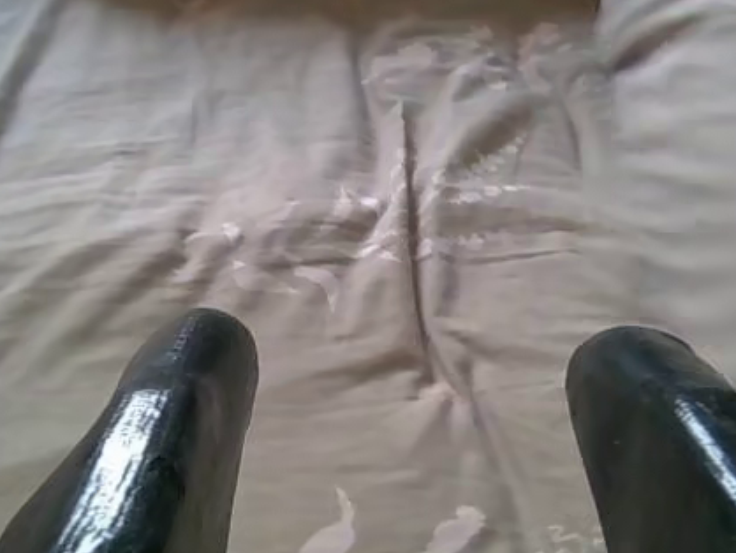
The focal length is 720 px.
[INFO] nearer item, the spot at (382, 442) vs the sheet at (375, 249): The spot at (382, 442).
[INFO] nearer item, the spot at (317, 490) vs the spot at (361, 189): The spot at (317, 490).
[INFO] nearer item, the spot at (303, 303) vs the spot at (34, 94): The spot at (303, 303).
